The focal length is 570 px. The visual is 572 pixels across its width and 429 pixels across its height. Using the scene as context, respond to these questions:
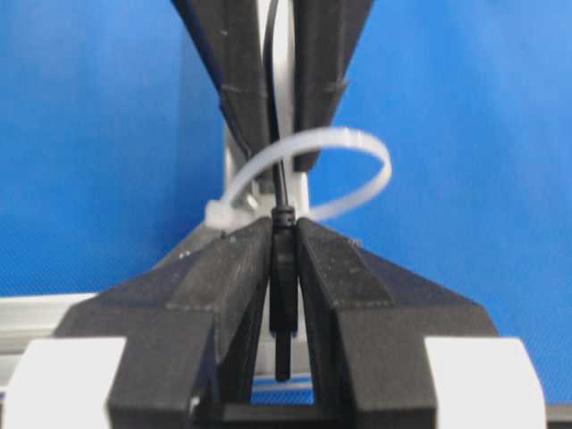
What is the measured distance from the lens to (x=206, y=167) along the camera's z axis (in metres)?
0.238

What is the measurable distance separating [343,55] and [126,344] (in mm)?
103

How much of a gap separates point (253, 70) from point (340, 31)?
25 millimetres

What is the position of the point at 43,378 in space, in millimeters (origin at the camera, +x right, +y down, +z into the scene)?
(-26, 19, 64)

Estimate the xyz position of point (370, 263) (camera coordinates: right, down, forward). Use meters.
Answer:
(0.017, 0.009, 0.102)

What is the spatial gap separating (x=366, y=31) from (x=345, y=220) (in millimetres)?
103

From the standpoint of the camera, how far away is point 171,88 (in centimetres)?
25.7

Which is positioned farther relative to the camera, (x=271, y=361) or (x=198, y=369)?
(x=271, y=361)

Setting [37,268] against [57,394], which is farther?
[37,268]

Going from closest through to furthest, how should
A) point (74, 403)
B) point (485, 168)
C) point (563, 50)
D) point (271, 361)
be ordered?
point (74, 403) → point (271, 361) → point (485, 168) → point (563, 50)

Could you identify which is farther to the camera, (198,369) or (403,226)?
(403,226)

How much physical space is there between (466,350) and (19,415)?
0.166 ft

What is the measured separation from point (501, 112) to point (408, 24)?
6.4cm

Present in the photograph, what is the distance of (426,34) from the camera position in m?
0.272

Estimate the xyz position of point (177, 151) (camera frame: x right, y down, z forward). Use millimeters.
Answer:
(-42, -25, 241)

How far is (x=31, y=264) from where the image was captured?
214mm

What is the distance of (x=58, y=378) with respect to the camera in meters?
0.064

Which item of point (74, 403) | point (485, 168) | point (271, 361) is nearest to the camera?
point (74, 403)

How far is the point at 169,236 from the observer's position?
221 mm

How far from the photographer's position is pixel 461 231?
0.221m

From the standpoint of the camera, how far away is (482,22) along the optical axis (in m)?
0.276

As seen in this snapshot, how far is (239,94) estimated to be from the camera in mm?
153
